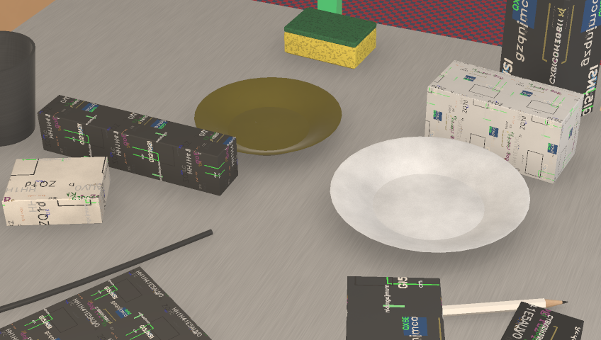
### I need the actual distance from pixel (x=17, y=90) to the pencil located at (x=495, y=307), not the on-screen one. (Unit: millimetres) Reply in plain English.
Close to 509 mm.

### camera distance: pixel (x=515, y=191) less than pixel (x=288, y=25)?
yes

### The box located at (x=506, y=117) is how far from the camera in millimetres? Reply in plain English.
That's 1022 mm.

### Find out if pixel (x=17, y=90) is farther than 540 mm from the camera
yes

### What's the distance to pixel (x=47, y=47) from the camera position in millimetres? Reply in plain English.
I'd say 1273 mm.

